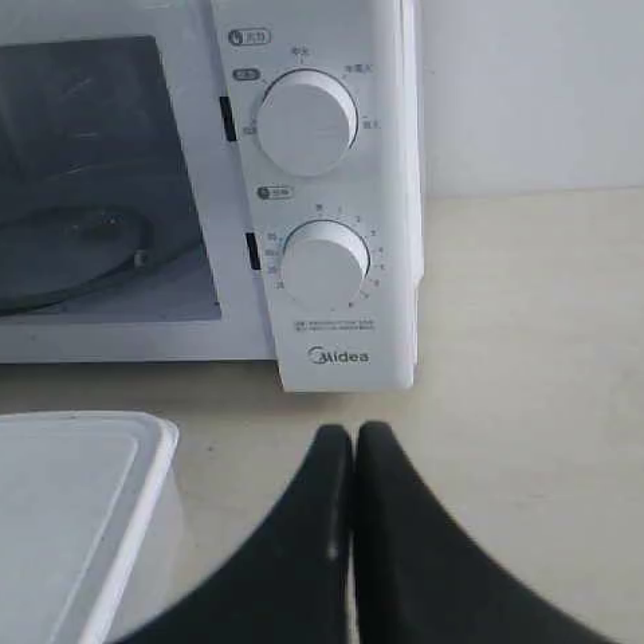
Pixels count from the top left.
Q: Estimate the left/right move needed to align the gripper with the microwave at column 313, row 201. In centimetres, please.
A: left: 1.9cm
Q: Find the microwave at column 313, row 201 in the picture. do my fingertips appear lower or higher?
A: lower
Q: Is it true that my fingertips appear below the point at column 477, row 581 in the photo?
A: no
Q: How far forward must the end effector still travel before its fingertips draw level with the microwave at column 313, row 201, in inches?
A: 8.9in
